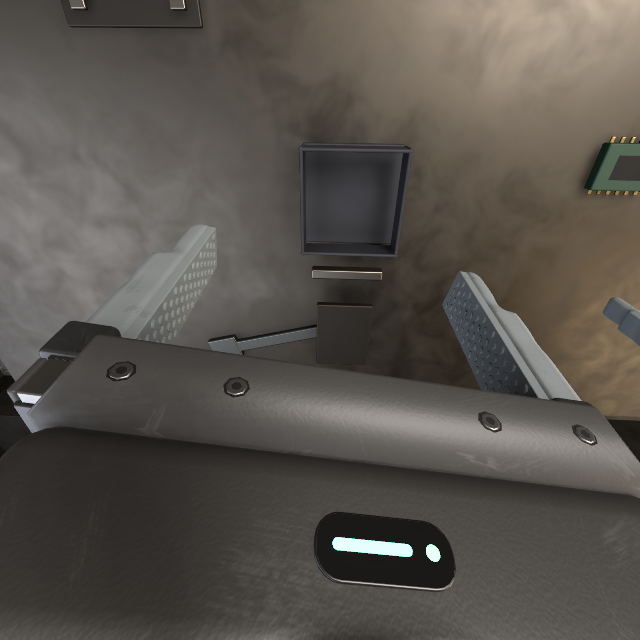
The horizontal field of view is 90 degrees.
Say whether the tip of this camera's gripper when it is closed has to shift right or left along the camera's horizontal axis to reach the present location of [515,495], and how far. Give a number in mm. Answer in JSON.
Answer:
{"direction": "right", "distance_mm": 24}

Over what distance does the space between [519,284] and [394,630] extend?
0.52 m

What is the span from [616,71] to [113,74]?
0.54m

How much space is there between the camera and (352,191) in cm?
40.1

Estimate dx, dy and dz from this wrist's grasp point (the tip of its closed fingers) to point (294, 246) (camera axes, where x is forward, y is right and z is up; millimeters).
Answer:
(302, -44, 79)

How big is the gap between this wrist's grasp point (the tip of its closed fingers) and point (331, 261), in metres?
0.32

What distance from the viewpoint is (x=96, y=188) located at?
0.42 metres

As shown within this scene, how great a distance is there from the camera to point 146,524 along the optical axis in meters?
0.04

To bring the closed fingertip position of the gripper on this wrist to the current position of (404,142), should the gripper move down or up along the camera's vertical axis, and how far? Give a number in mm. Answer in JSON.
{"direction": "up", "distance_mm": 184}

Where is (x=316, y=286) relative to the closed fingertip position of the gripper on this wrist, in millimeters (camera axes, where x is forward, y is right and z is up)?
(334, -13, 26)

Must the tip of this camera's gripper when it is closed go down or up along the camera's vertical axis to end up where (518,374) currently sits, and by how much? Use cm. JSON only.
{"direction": "down", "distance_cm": 4.1}

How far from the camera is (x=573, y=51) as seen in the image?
0.33 metres

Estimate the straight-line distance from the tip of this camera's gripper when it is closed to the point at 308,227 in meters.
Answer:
0.29

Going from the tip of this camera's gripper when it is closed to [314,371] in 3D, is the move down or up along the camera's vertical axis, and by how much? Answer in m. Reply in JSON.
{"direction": "down", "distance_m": 0.035}

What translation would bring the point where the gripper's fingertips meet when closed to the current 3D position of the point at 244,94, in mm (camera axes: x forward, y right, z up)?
(208, -92, 228)

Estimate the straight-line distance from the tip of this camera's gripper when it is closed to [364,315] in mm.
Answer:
317

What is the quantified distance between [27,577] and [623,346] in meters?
0.71

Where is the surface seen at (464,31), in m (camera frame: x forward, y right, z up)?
(0.322, 0.145, 0.290)

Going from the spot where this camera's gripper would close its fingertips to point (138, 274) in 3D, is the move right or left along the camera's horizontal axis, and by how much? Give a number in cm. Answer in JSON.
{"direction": "left", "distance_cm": 6.6}

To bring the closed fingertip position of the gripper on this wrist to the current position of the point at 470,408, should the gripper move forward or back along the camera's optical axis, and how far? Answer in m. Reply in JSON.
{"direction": "back", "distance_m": 0.084}
